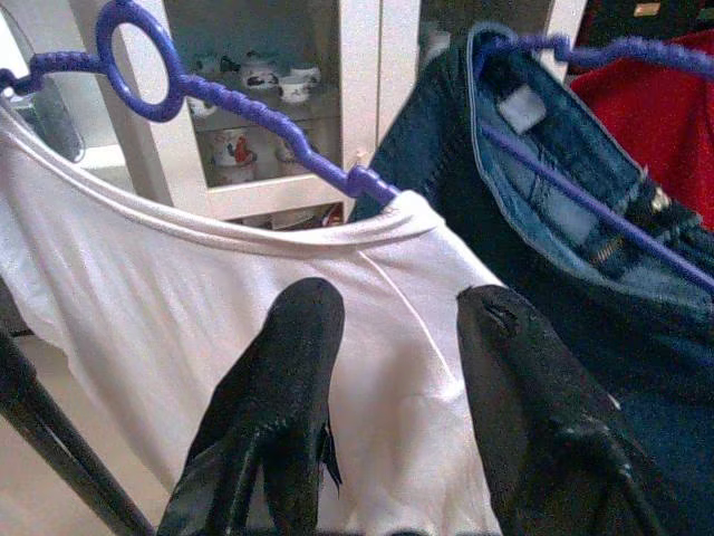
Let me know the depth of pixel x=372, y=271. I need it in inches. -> Estimated at 6.1 inches.
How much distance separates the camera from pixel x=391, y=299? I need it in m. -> Maybe 0.158 metres.
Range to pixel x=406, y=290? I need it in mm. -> I'd say 154 millimetres.
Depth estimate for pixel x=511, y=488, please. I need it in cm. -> That's 6.9 centimetres.
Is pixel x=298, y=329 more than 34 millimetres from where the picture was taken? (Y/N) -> Y
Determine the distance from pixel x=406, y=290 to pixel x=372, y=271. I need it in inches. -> Straight line: 0.5 inches.
